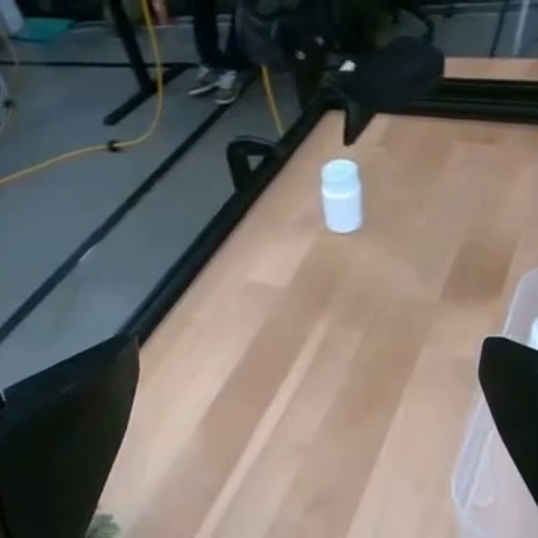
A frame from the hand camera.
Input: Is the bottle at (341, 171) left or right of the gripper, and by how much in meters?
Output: Right by 0.080 m
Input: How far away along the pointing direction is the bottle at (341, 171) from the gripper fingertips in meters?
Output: Roughly 0.400 m
